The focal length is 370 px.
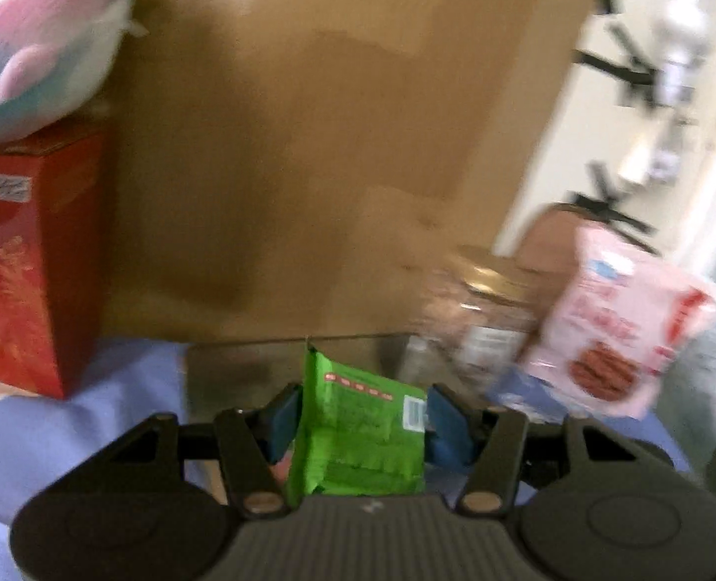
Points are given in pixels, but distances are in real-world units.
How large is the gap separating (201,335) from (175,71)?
0.26m

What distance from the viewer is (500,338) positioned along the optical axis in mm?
335

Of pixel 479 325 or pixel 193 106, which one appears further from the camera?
pixel 479 325

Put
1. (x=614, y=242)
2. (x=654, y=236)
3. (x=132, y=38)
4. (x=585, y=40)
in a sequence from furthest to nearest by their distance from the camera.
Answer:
(x=654, y=236)
(x=614, y=242)
(x=585, y=40)
(x=132, y=38)

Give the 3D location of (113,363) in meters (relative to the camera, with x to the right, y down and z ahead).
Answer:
(-0.213, 0.060, 0.266)

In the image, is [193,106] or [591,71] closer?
[193,106]

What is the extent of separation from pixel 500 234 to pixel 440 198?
96 mm

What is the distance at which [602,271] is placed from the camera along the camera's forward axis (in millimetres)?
375

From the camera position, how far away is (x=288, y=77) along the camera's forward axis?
255mm

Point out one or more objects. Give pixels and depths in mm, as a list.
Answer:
- blue cloth (115, 392): 243 mm

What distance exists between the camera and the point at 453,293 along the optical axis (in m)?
0.34

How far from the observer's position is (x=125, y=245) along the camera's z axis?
0.957 ft

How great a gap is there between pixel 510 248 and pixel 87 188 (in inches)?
16.51

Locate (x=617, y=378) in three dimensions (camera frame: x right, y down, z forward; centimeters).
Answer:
(33.4, 11.1, 38.3)

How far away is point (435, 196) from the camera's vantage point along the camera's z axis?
346mm

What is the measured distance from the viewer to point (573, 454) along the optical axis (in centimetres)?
6.8

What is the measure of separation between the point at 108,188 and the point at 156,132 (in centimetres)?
6.6

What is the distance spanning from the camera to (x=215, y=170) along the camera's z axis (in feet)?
0.93
